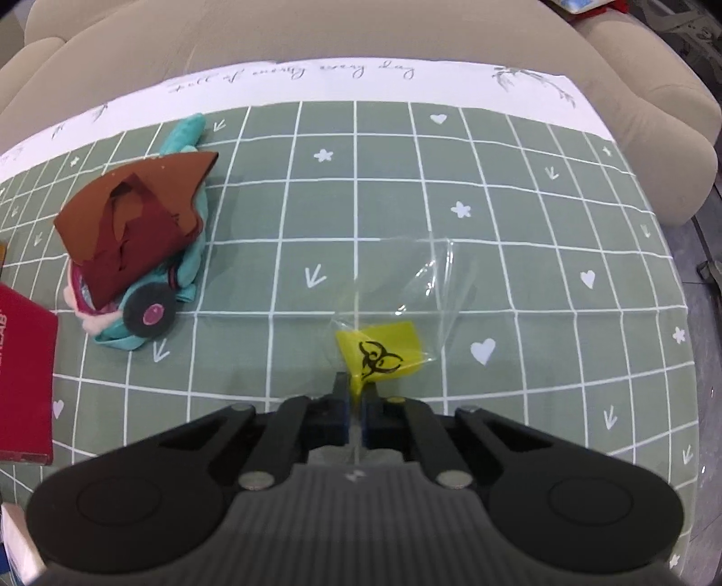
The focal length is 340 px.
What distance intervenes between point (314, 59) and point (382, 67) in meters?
0.078

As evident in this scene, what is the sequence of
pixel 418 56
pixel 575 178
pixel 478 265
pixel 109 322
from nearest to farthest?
1. pixel 109 322
2. pixel 478 265
3. pixel 575 178
4. pixel 418 56

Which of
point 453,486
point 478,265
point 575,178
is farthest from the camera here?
point 575,178

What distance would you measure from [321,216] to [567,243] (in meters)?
0.175

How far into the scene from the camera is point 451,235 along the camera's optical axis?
20.7 centimetres

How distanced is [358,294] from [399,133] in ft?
0.465

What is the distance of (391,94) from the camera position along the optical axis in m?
0.262

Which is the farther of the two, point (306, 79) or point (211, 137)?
point (306, 79)

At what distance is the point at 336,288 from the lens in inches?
7.62

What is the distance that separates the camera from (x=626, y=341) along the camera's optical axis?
0.181 meters

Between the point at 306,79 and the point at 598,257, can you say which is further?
the point at 306,79

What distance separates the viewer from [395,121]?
0.810 feet

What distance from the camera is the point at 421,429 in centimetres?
7.7

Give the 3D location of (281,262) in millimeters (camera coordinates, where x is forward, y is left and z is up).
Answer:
(200, 45, 25)

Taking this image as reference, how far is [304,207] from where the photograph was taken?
0.214 metres

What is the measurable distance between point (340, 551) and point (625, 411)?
22.2 cm

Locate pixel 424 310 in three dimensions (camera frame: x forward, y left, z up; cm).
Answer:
(18.9, -3.8, -0.4)

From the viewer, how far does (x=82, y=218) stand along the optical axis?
0.166m

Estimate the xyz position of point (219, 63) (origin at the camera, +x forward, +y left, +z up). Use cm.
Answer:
(31.6, 17.1, 30.0)

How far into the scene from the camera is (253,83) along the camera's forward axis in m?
0.271

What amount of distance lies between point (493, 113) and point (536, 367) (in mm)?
230

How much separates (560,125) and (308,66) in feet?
0.863

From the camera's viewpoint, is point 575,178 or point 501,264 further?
point 575,178
